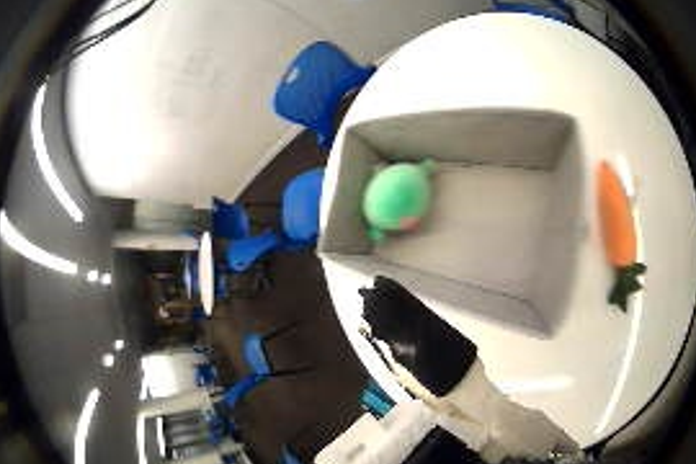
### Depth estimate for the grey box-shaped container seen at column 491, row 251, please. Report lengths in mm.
284 millimeters

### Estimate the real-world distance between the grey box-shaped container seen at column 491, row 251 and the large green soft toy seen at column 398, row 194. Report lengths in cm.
18.3 centimeters

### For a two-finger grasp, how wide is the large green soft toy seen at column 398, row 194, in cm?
11.0 centimeters

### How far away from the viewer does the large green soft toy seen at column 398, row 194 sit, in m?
0.299 meters

